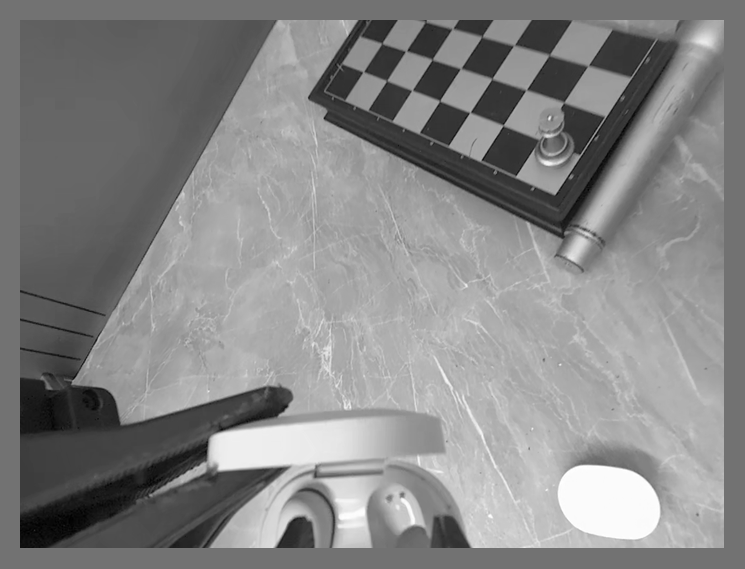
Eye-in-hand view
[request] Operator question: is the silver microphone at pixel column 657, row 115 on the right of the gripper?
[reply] yep
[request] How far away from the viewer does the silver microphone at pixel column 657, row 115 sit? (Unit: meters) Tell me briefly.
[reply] From the lens, the silver microphone at pixel column 657, row 115 is about 0.331 meters away.
